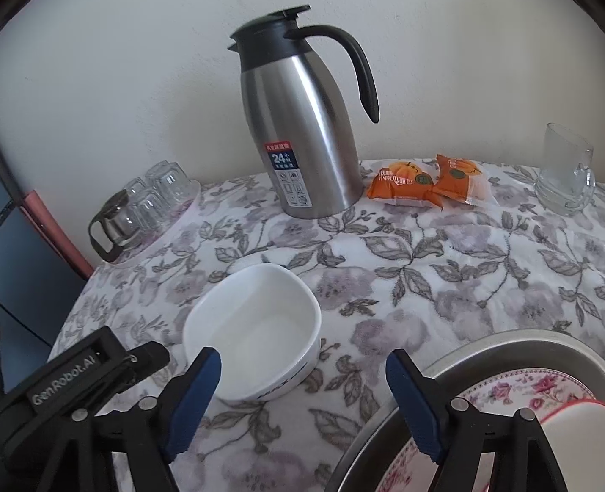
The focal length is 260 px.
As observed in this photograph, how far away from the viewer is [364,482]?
0.090 meters

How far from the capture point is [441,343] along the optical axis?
0.609 ft

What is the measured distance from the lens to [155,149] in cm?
53.6

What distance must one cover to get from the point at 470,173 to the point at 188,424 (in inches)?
14.06

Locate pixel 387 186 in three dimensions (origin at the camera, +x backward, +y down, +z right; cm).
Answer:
(-30.2, -7.5, 10.3)

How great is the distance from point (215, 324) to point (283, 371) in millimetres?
100

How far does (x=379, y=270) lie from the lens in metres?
0.254

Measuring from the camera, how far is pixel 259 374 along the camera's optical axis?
21.2 centimetres

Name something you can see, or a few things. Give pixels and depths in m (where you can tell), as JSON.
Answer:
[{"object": "metal basin", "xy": [508, 341], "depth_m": 0.114}, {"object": "desk", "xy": [444, 269], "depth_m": 0.231}, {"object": "red-rimmed bowl", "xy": [584, 439]}, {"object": "floral plate", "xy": [504, 392], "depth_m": 0.103}, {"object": "square white bowl", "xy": [253, 333], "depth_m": 0.245}]

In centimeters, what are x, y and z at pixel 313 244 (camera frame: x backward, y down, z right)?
(-30.8, -0.2, 1.3)

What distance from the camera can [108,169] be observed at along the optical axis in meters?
0.607

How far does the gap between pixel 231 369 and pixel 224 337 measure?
3.2 cm

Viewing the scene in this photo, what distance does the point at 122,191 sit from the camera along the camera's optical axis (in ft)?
1.481

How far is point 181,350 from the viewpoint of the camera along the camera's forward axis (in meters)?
0.251

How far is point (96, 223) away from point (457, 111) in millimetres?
717

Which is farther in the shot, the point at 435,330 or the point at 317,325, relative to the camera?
the point at 435,330

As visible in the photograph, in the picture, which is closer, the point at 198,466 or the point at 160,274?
the point at 198,466

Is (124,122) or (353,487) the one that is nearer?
(353,487)
